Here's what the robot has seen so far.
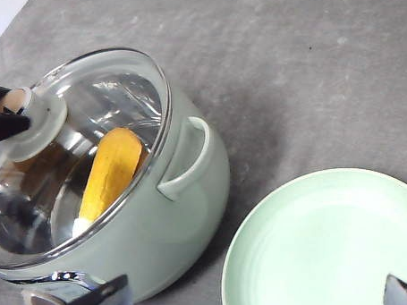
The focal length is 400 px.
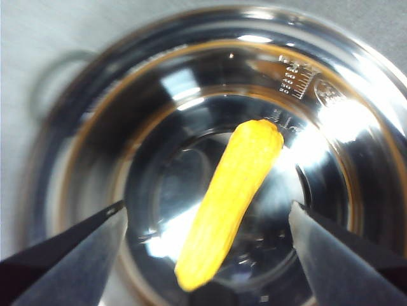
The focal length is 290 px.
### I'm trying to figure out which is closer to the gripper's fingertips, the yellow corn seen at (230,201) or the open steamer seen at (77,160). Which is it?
yellow corn

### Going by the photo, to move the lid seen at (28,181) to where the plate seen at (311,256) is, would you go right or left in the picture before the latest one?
right

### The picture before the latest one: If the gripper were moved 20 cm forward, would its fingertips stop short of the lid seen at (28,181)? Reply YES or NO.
YES

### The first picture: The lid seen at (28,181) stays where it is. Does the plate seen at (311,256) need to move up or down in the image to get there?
up

